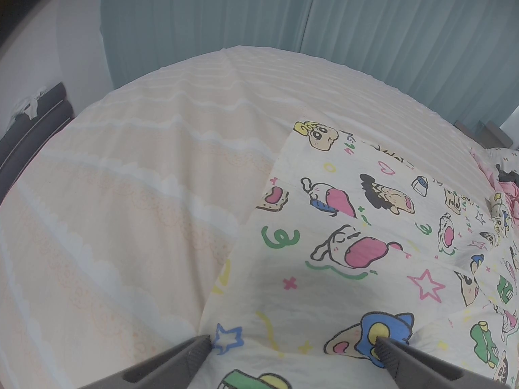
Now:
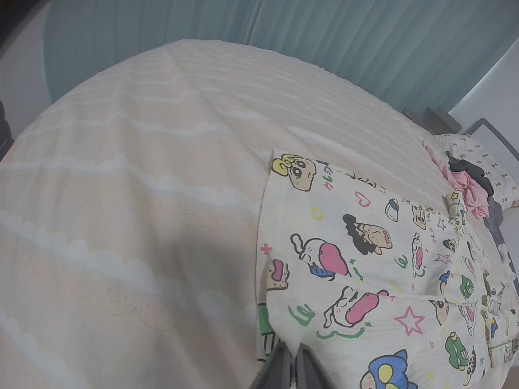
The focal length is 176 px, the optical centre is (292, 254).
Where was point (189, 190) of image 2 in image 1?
[224, 140]
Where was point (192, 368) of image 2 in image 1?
[179, 257]
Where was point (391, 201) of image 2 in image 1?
[420, 178]
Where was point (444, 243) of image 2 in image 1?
[481, 234]
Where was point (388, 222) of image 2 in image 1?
[413, 193]
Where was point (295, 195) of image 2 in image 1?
[311, 151]
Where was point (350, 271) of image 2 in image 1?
[357, 216]
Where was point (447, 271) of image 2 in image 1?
[481, 255]
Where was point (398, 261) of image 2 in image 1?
[419, 227]
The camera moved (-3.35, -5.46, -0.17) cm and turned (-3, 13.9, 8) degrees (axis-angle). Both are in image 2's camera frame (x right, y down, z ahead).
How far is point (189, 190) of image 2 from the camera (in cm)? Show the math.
In image 1: (224, 140)
Lens distortion: too large to triangulate
Depth by eye ≈ 11.9 cm
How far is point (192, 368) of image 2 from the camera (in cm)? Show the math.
In image 1: (179, 257)
Lens distortion: too large to triangulate
Depth by eye ≈ 7.8 cm
